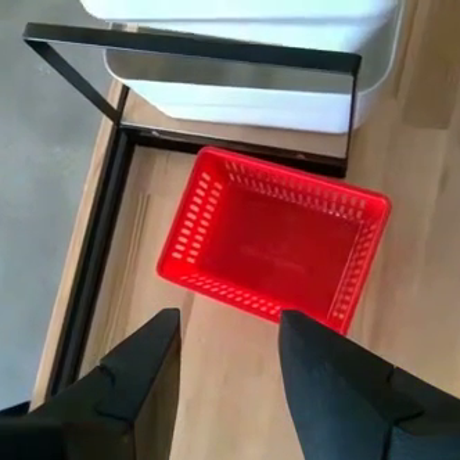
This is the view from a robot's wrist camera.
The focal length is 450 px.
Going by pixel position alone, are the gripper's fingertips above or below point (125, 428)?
above
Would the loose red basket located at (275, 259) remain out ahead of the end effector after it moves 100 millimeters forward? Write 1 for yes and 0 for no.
1
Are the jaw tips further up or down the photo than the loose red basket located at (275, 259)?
down
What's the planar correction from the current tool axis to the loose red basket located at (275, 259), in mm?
right 56 millimeters; down 83 millimeters
